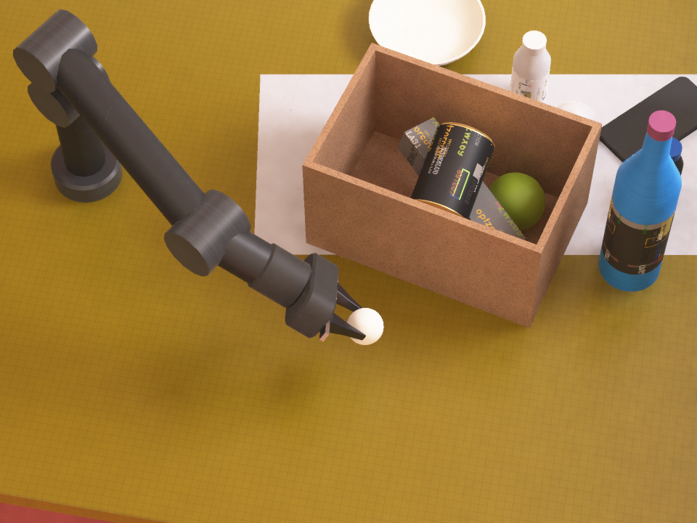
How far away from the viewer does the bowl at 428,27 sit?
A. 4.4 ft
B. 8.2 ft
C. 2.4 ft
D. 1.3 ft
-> B.
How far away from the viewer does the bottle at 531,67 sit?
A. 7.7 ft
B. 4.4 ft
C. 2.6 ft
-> A.
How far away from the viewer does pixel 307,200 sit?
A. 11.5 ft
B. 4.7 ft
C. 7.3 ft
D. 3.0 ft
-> C.
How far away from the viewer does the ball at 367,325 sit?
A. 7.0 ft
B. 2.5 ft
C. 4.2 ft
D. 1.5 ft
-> A.
